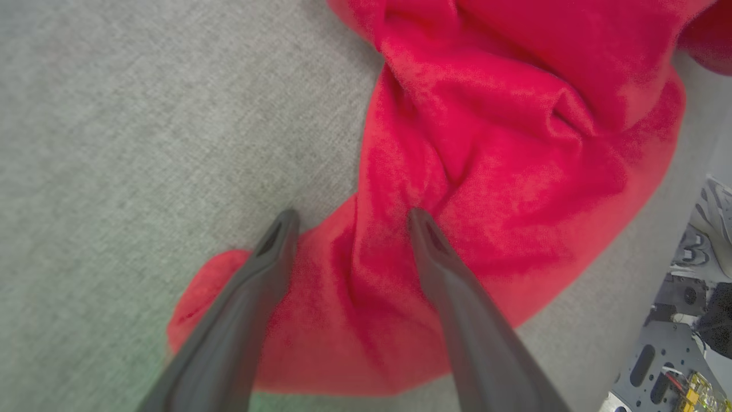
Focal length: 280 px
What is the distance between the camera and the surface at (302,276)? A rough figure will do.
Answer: 9 centimeters
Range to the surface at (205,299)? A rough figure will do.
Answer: 8 centimeters
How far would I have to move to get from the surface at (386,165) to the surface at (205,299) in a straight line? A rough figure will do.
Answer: 7 centimeters
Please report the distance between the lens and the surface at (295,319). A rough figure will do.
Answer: 9 centimeters
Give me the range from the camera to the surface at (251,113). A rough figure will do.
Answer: 10 centimeters
